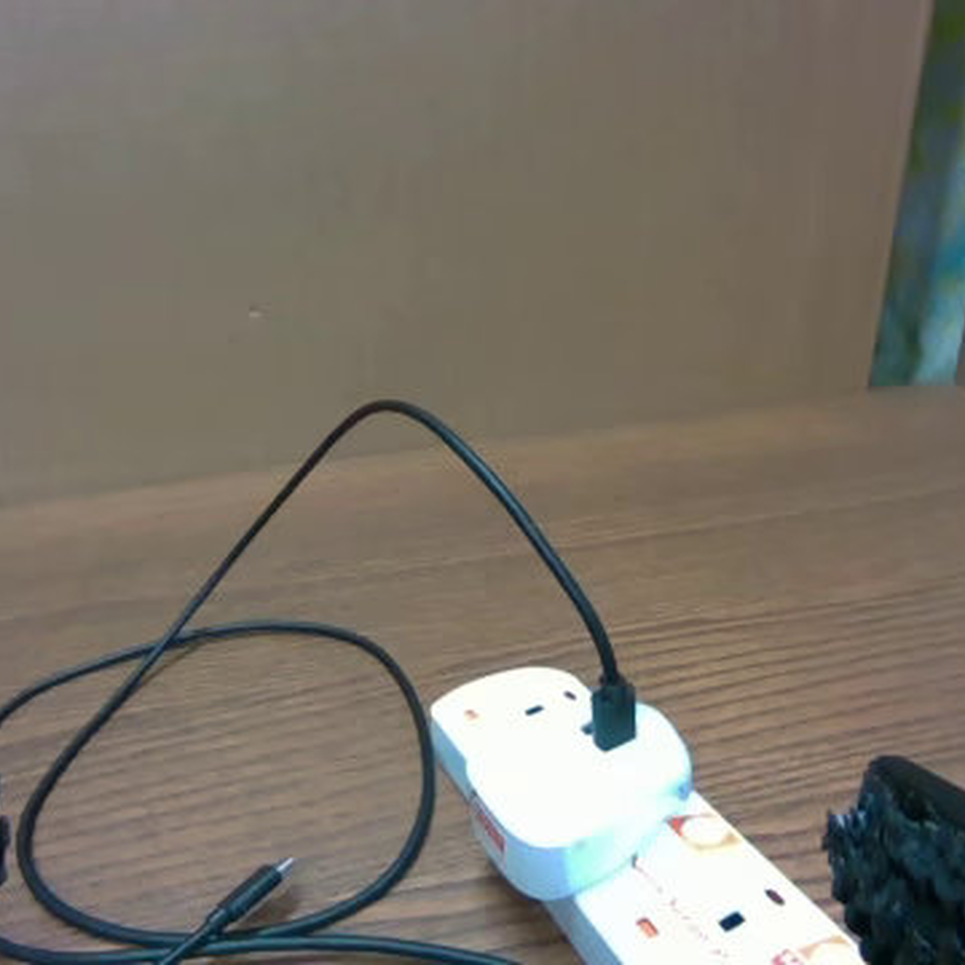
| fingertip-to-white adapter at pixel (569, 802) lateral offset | 40 millimetres right. |
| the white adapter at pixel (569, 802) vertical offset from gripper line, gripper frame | 128 millimetres down. |
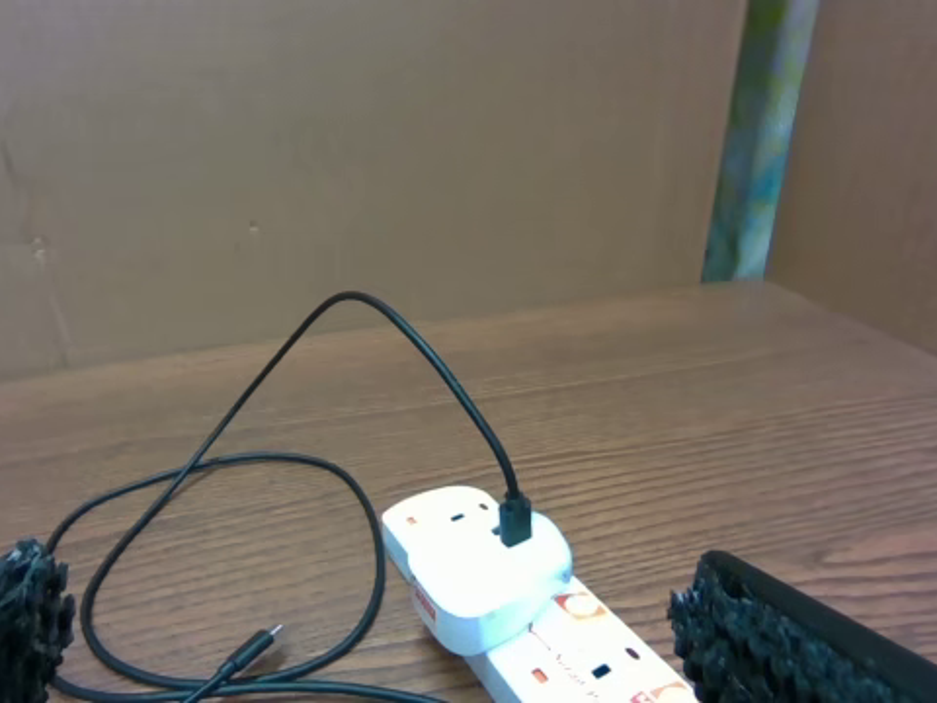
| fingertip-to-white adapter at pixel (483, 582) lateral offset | 40 millimetres right. |
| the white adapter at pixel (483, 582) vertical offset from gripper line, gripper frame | 128 millimetres down. |
